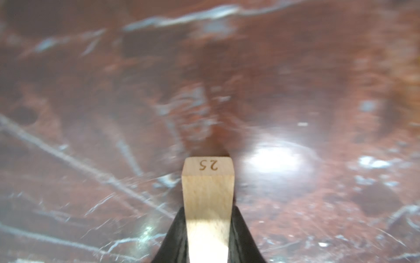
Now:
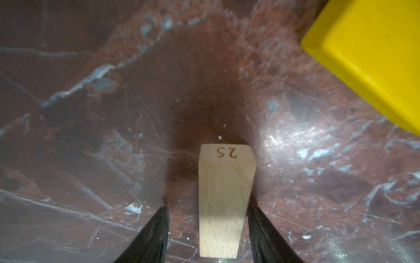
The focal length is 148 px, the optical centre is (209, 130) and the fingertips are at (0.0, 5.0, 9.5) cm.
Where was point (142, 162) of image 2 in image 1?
[208, 129]
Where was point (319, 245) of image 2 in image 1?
[329, 254]
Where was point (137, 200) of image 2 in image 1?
[177, 172]
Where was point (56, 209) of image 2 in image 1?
[68, 162]
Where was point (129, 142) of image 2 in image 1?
[208, 102]
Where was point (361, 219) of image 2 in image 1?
[377, 235]
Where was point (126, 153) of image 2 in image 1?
[196, 115]
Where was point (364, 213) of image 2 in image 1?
[382, 230]
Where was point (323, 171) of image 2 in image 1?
[372, 182]
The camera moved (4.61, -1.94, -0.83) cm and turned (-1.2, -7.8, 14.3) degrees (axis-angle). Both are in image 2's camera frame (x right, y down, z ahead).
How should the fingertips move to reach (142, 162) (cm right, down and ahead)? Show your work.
Same point in image 1: (208, 129)
Lens distortion: small
Without the rotation = (208, 129) rotated by (1.2, 7.8, -14.3) degrees = (227, 124)
Disparity in x = 227 − 142 = 85 px
Pixels from centre = 227 − 209 = 18 px
Depth = (focal length × move right − pixels from centre × move ahead) / disparity = (148 × 4.61 − 18 × (-0.83)) / 85 = (682.28 − (-14.94)) / 85 = 697.22 / 85 = 8.2 cm
Right of the camera ≈ -3.7 cm
Down from the camera ≈ 1.6 cm
Offset = (right, down, depth) − fingertips = (-3.7, 1.6, 8.2) − (0.0, 5.0, 9.5) = (-3.7, -3.4, -1.3) cm
Between the fingers? no
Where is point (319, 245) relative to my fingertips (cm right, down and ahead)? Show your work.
Same point in image 1: (329, 254)
Lens distortion: small
Without the rotation = (329, 254) rotated by (1.2, 7.8, -14.3) degrees = (396, 227)
Disparity in x = 396 − 319 = 77 px
Pixels from centre = 396 − 209 = 187 px
Depth = (focal length × move right − pixels from centre × move ahead) / disparity = (148 × 4.61 − 187 × (-0.83)) / 77 = (682.28 − (-155.21)) / 77 = 837.49 / 77 = 10.9 cm
Right of the camera ≈ 8.2 cm
Down from the camera ≈ 7.9 cm
Offset = (right, down, depth) − fingertips = (8.2, 7.9, 10.9) − (0.0, 5.0, 9.5) = (8.2, 2.9, 1.4) cm
Between the fingers? no
